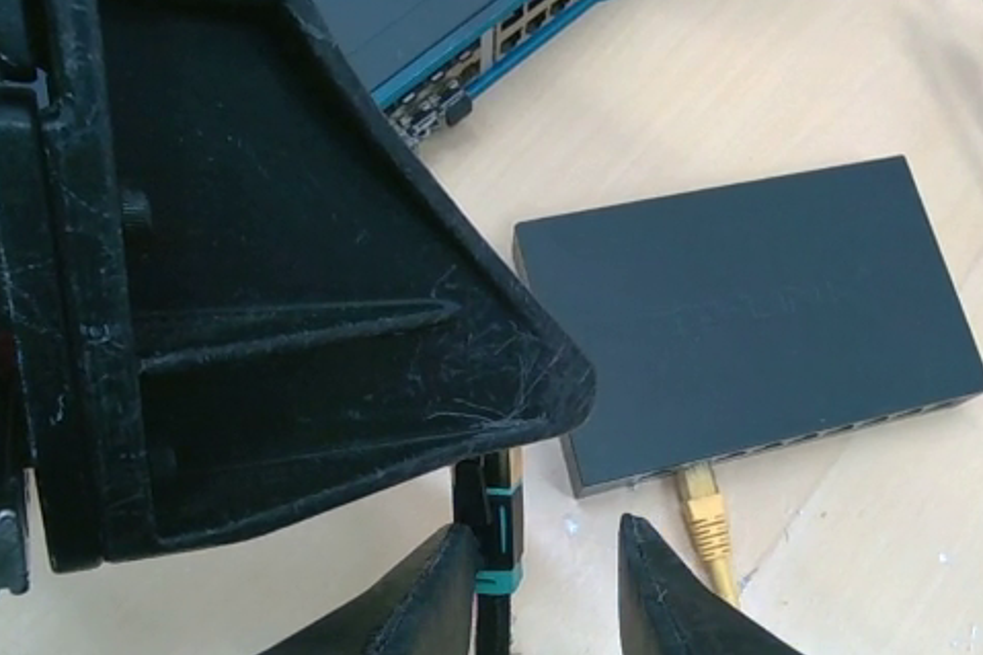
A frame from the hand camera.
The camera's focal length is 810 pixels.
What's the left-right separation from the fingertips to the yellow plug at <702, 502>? To line the gripper up with the yellow plug at <702, 502>, it needs to move 51 mm right.
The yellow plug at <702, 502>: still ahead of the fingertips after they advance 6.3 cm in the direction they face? Yes.
